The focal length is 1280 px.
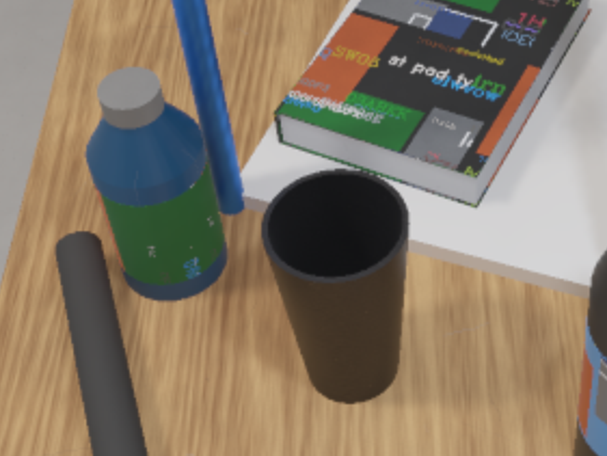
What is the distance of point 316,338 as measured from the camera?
61.7 cm

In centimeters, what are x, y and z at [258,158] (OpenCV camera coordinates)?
(-2.6, -4.1, 76.6)

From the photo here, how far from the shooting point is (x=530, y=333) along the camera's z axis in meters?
0.68

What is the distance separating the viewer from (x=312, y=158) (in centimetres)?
76.2

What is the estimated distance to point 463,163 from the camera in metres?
0.71

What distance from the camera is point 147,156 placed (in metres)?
0.65

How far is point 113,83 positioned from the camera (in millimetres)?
641

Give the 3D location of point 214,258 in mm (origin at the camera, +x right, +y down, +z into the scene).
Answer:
(-47, 16, 715)

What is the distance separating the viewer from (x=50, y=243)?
75.6cm

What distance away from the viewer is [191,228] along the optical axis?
68.3 centimetres

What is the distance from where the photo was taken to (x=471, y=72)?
75.8 cm
